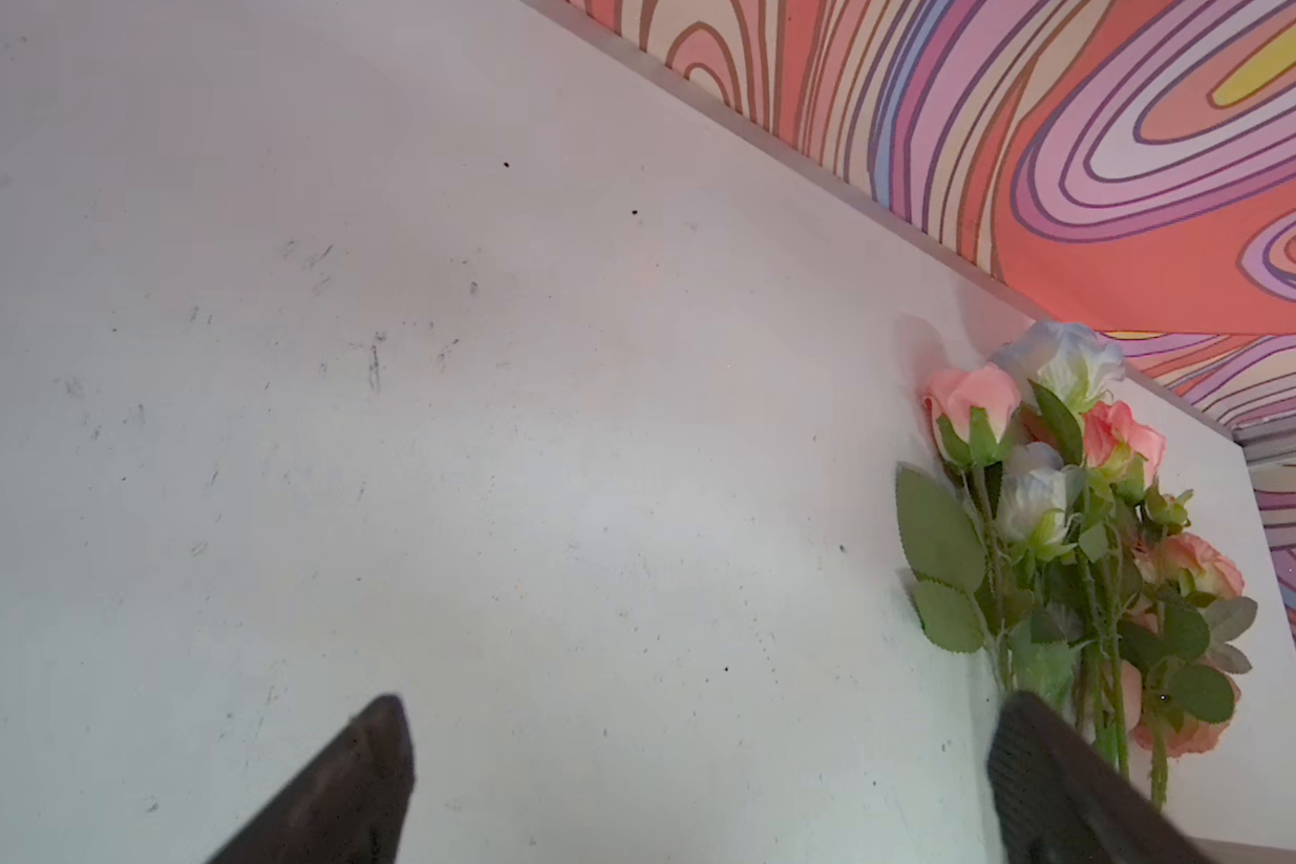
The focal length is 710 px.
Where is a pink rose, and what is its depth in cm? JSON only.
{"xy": [959, 390], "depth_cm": 42.5}
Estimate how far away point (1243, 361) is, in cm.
65.6
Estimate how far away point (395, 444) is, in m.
0.265
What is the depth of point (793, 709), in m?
0.323
